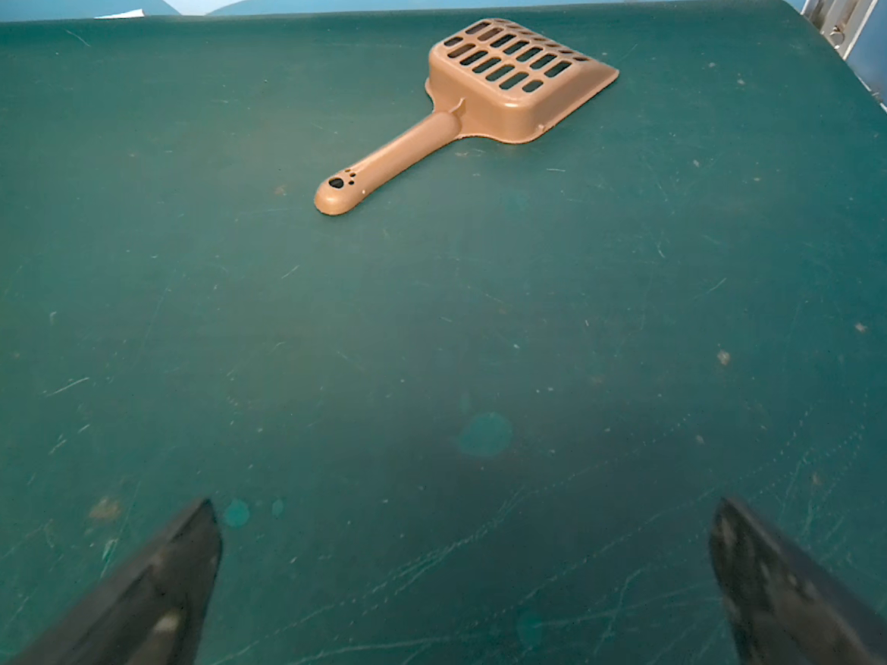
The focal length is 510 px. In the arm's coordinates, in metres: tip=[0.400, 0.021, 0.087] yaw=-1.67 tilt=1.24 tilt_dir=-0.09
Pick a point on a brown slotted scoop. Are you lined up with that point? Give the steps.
Brown slotted scoop: pixel (485, 101)
Where the gripper would land if lowered vertically: (460, 636)
Gap right in the image ≈ 0.015 m
Gap up in the image ≈ 0.233 m
Image right, in the arm's axes = (cos(yaw), sin(yaw)) = (cos(-1.67), sin(-1.67)) = (-0.099, -0.995)
Image up, in the arm's axes = (-sin(yaw), cos(yaw)) = (0.995, -0.099)
Move = gap right × image right + gap up × image up = 0.015 × (-0.099, -0.995) + 0.233 × (0.995, -0.099) = (0.230, -0.038) m
New position = tip + move = (0.400, 0.021) + (0.230, -0.038) = (0.630, -0.017) m
Length of the move = √(0.230² + (-0.038)²) = 0.233 m
Lined up (within 0.02 m)? 0.233 ≥ 0.02, so no
